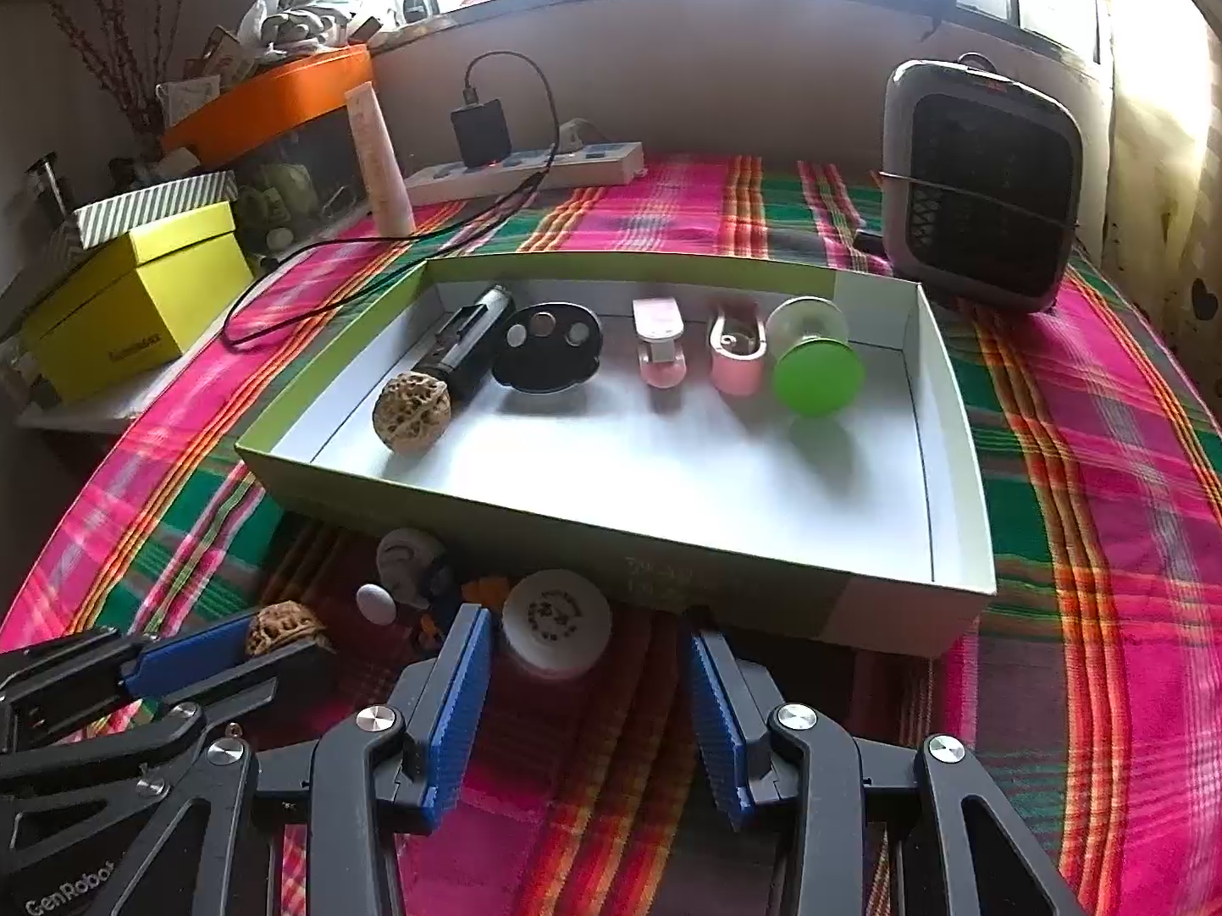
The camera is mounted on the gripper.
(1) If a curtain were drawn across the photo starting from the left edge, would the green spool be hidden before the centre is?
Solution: no
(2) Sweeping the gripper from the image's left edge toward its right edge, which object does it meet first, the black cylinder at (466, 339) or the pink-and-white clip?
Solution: the black cylinder
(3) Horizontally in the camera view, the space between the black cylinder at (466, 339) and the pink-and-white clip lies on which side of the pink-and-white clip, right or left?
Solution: left
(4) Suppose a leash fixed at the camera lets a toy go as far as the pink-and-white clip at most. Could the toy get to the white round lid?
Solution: yes
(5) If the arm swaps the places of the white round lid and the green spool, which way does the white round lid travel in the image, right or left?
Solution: right
